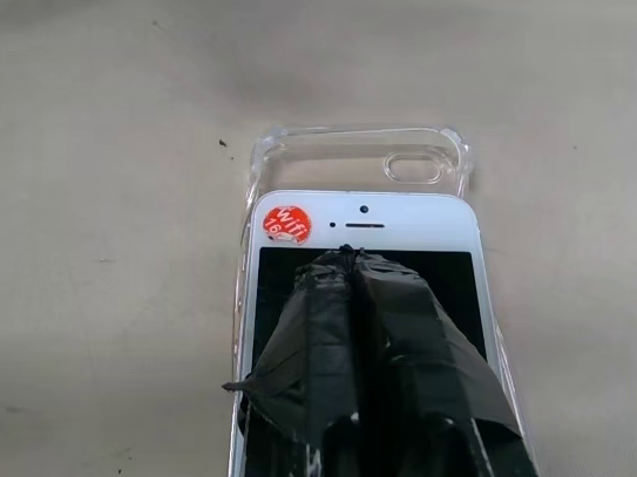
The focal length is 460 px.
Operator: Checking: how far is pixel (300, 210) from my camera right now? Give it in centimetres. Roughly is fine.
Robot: About 11cm
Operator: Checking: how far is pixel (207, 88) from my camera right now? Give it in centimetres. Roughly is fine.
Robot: About 14cm
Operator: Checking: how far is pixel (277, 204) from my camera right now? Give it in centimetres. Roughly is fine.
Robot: About 11cm
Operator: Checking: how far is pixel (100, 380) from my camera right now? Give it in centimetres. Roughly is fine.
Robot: About 11cm
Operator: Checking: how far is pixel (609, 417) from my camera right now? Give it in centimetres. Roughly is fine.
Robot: About 11cm
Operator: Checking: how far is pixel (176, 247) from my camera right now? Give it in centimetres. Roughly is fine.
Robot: About 12cm
